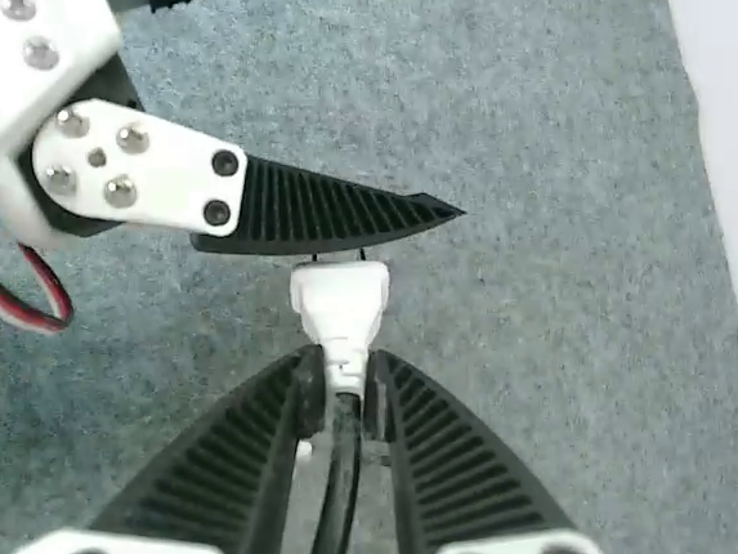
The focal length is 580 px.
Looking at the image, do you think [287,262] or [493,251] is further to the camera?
[493,251]

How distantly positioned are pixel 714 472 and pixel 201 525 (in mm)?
445

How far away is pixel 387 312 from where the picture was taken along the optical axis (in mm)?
347

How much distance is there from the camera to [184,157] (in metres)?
0.115

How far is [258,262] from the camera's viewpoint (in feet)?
1.069

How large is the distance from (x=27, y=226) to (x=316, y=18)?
0.293 metres

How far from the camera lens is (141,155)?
0.111 m

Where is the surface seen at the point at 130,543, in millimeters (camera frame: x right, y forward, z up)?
(-30, 75, -33)

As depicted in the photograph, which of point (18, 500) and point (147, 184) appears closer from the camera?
point (147, 184)

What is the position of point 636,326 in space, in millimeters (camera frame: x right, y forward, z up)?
(191, 410, -35)

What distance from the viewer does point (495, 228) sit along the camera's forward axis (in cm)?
38.1

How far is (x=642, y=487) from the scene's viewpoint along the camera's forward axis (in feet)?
1.287

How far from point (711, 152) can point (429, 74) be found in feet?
0.809

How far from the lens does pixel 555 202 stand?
40.1cm

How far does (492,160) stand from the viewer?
38.8 centimetres

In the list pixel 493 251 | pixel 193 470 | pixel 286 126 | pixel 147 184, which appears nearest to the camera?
pixel 193 470

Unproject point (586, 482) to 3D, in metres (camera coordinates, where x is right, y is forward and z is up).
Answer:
(0.142, 0.378, -0.134)

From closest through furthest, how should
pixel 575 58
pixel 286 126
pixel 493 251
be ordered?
pixel 286 126, pixel 493 251, pixel 575 58

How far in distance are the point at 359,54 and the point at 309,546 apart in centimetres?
29.0

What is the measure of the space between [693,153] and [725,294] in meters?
0.113

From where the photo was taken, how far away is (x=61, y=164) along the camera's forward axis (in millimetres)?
105

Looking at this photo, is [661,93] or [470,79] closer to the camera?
[470,79]

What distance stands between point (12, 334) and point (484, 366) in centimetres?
25.7
